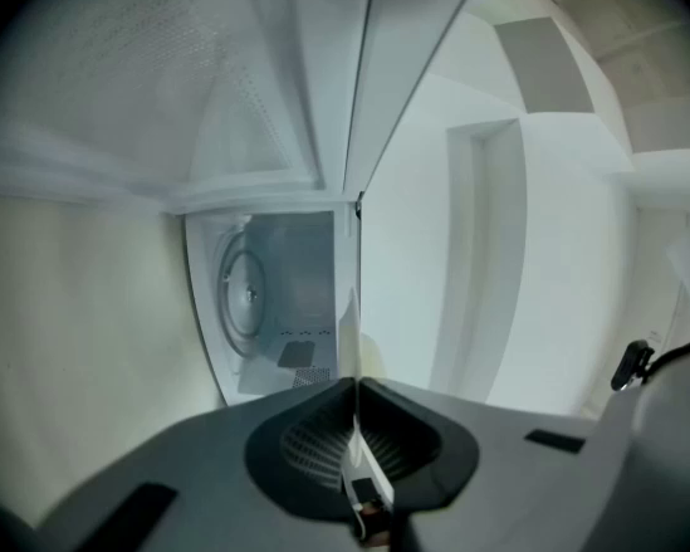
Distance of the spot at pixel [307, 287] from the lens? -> Approx. 17.8 inches.
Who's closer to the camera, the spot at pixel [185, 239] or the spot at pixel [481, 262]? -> The spot at pixel [185, 239].
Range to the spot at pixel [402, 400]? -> Approx. 2.8 inches.
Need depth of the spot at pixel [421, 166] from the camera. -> Approx. 18.4 inches.
